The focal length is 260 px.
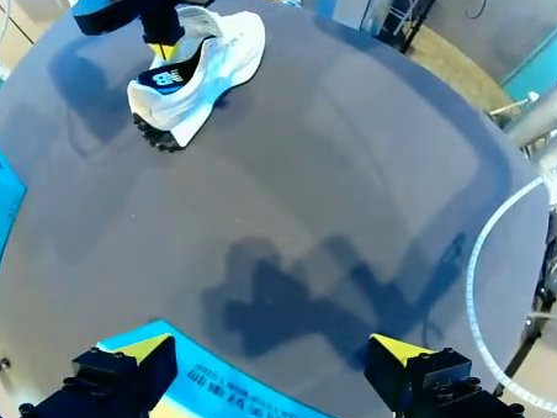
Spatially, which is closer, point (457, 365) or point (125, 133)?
point (457, 365)

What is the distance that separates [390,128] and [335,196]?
0.514 ft

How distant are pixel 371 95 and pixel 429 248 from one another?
26.5 cm

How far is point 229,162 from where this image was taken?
14.12 inches

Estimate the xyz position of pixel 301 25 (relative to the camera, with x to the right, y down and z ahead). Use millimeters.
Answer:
(48, -382, 440)

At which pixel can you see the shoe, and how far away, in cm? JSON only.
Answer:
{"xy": [203, 75], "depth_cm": 30.3}

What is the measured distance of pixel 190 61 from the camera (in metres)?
0.328

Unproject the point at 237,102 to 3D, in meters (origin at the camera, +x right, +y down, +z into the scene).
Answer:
(-0.063, -0.168, 0.384)

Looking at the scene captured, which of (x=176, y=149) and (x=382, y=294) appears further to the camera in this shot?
(x=176, y=149)

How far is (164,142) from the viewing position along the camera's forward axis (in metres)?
0.344

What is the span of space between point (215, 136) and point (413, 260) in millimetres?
339

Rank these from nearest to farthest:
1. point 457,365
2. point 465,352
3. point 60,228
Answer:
point 457,365 → point 465,352 → point 60,228

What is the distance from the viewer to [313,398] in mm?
281

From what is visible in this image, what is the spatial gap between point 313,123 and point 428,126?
210 mm

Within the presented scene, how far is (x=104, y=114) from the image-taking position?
0.381 m

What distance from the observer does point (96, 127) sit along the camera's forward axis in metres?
0.374

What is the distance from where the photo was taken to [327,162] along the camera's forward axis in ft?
1.190

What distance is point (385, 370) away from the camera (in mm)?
89
